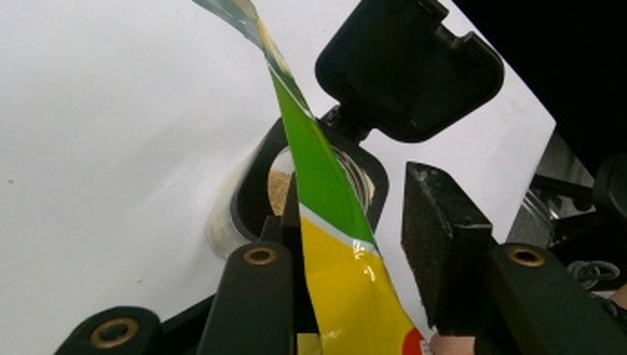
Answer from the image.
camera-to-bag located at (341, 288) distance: 8 centimeters
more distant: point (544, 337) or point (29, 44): point (29, 44)
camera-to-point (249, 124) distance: 29 centimeters
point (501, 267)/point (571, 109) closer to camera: point (501, 267)
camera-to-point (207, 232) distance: 25 centimeters
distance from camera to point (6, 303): 20 centimeters
